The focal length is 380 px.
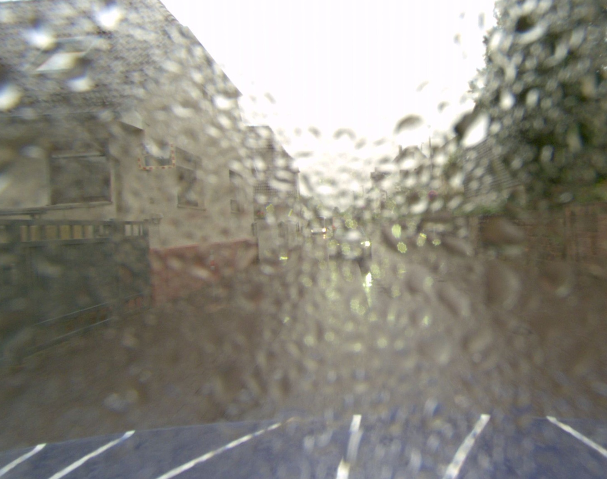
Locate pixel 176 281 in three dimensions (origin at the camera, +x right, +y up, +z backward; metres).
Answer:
(-2.57, -0.86, -8.49)

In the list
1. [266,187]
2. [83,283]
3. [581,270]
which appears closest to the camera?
[83,283]

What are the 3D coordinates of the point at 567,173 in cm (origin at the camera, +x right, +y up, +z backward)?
(603, 150, -778)

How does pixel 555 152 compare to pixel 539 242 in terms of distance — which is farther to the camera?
pixel 539 242

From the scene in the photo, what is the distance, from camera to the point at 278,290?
9866mm

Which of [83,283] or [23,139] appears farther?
[23,139]

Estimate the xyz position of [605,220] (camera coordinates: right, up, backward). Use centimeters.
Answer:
(550, 33, -613)

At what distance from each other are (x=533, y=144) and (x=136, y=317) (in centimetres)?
902

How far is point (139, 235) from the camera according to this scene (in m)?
7.60

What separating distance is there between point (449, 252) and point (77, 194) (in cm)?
1284

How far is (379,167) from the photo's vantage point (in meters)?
51.4

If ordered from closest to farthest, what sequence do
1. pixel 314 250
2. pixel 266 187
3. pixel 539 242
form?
pixel 539 242 < pixel 314 250 < pixel 266 187

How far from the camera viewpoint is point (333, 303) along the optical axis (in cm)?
802

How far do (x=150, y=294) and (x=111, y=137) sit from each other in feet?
10.0

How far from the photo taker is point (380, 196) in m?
50.3

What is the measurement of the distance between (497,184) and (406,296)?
9.17 metres

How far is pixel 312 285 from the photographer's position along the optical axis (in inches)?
405

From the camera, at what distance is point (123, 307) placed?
6873 mm

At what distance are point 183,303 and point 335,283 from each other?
3897 millimetres

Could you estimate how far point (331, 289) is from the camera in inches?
375

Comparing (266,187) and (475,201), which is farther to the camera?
(266,187)

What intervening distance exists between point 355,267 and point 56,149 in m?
9.18

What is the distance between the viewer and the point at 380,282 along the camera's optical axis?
10.1 metres
